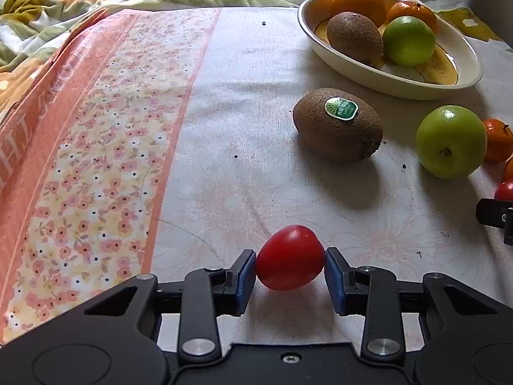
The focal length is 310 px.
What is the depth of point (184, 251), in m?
0.174
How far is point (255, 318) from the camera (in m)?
0.156
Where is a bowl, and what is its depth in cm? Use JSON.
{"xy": [395, 80], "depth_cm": 22.6}
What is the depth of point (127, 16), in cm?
33.3
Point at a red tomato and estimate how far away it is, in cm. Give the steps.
Location: (290, 258)
Edges: (259, 279), (318, 240)
Size in pixels = √((318 − 259)² + (279 − 240)²) = 71 px
Real size ≈ 3.4 cm
Distance from the camera = focal length × real size ÷ size in pixels = 310 × 3.4 ÷ 71 = 14.8 cm
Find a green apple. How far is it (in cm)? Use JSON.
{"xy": [451, 137], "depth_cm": 18.7}
